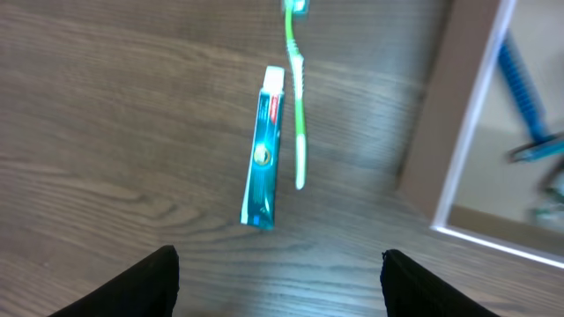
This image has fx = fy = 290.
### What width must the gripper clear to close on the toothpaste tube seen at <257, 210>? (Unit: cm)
2.3 cm

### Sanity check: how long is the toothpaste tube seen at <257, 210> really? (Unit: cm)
14.6 cm

